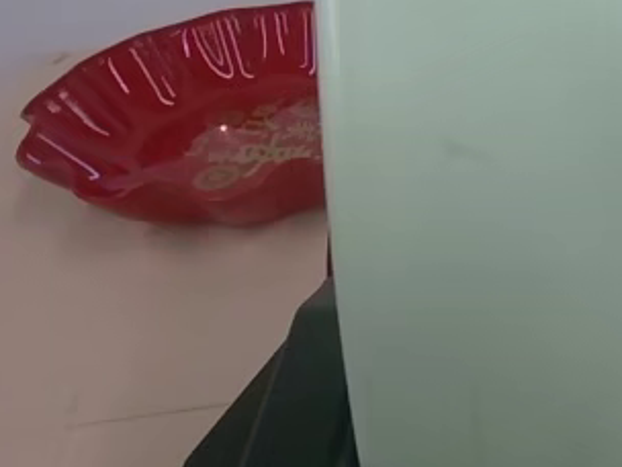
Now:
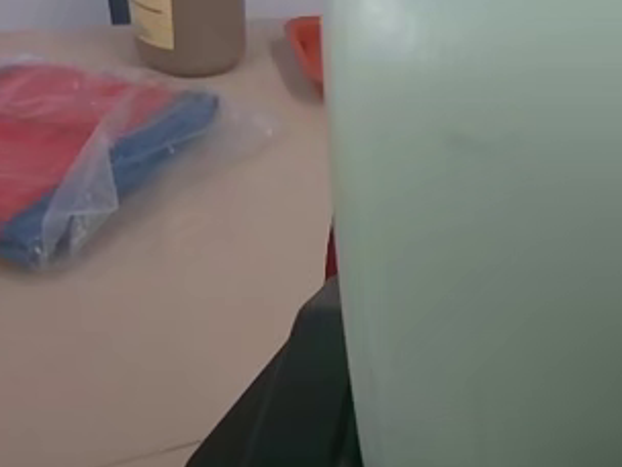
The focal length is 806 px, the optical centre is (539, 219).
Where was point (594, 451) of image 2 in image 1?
moved
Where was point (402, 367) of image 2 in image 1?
moved
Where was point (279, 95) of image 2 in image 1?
out of view
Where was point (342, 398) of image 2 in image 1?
on the gripper
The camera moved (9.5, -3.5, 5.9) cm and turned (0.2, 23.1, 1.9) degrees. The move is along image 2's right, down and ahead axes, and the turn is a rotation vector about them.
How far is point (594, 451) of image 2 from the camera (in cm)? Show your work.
Same point in image 1: it moved, so can't triangulate
Depth by eye ≈ 5.8 cm
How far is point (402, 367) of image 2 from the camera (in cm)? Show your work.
Same point in image 1: it moved, so can't triangulate
Depth by eye ≈ 5.7 cm
